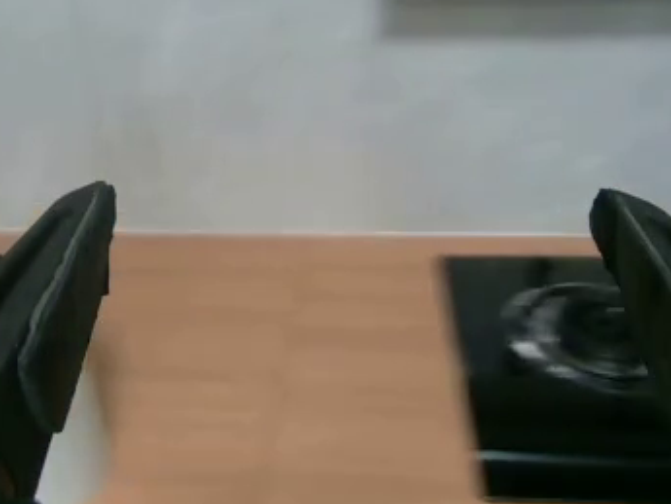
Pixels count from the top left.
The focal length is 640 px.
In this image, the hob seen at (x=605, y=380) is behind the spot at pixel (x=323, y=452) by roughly 93 mm.
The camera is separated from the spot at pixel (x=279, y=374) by 699 mm.
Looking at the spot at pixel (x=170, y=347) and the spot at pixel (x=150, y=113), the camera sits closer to the spot at pixel (x=170, y=347).
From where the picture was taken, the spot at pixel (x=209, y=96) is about 913 mm away.
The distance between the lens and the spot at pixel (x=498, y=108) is 911 mm.
